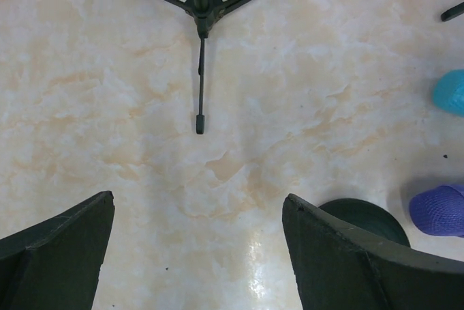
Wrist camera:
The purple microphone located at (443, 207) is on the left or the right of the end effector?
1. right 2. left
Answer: 1.
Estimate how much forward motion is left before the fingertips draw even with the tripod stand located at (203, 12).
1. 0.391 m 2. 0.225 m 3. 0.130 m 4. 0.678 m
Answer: 2.
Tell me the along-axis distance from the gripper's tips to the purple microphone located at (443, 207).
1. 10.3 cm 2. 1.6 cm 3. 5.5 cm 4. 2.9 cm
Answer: 3.
